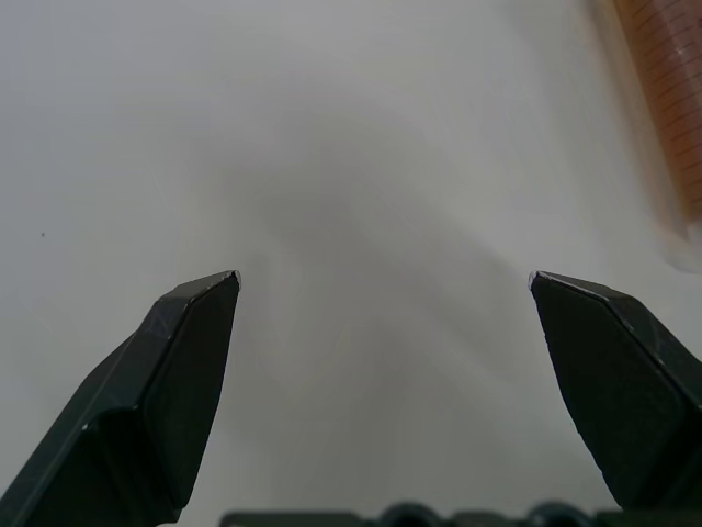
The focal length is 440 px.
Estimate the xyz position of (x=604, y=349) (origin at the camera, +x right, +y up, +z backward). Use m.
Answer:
(0.043, -0.015, -0.073)

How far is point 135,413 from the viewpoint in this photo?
2.24 inches

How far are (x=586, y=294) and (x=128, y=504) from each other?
0.271ft

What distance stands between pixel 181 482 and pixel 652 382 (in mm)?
73

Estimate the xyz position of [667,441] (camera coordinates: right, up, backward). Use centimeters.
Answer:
(4.5, -2.5, -6.1)

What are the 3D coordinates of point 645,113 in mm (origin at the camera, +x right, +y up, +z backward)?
(94, 48, -136)

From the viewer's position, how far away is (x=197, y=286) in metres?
0.085

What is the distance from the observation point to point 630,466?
68mm

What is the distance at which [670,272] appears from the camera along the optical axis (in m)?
0.132

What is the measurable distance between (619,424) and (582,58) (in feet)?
0.430

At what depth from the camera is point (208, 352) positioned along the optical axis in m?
0.079

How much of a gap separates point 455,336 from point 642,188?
0.083m

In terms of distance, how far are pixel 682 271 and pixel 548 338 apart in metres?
0.072

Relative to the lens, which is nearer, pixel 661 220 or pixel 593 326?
pixel 593 326

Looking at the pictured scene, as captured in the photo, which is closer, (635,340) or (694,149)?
(635,340)

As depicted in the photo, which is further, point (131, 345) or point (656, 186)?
point (656, 186)

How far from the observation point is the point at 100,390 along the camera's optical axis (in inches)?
2.36

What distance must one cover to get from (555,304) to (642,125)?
8.5 centimetres

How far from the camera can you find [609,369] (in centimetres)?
7.2

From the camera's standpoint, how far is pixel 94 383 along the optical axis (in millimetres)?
61

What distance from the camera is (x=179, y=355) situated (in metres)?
0.067
